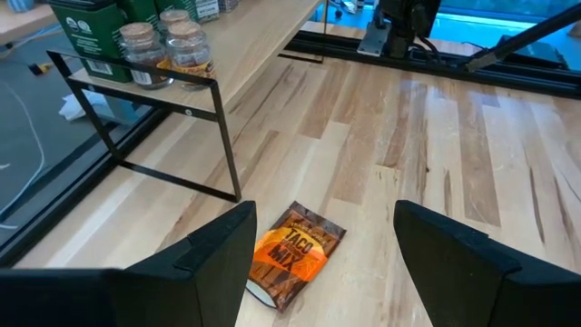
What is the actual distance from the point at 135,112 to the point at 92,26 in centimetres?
22.8

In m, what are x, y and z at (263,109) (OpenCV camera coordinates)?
(-0.054, -0.105, 0.544)

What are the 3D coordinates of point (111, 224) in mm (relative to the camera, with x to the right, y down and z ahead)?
(-233, 75, 374)

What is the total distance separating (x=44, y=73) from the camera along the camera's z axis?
2.098 meters

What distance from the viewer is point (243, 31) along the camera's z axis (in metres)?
0.419

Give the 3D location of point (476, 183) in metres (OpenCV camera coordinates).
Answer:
(0.268, 0.024, 0.426)

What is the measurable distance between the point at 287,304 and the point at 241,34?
0.351 m

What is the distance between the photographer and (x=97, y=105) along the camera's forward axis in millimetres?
417

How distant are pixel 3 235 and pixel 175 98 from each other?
27.3 cm

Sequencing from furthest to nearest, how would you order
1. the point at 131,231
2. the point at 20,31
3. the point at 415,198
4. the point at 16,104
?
the point at 16,104 > the point at 20,31 > the point at 415,198 > the point at 131,231

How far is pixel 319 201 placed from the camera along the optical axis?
0.402 m

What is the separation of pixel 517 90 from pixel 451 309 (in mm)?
701

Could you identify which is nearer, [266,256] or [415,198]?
[266,256]

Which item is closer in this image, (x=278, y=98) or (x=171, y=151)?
(x=171, y=151)

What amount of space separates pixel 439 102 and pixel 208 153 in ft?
1.457

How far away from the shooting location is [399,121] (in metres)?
0.523

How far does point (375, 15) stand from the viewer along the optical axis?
0.750m

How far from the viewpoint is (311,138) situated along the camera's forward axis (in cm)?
49.0

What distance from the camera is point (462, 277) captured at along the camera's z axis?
6.8cm

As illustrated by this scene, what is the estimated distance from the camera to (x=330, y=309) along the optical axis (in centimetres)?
30.5

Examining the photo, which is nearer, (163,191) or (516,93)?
(163,191)

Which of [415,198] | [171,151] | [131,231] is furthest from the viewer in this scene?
[171,151]

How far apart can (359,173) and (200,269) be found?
1.288ft
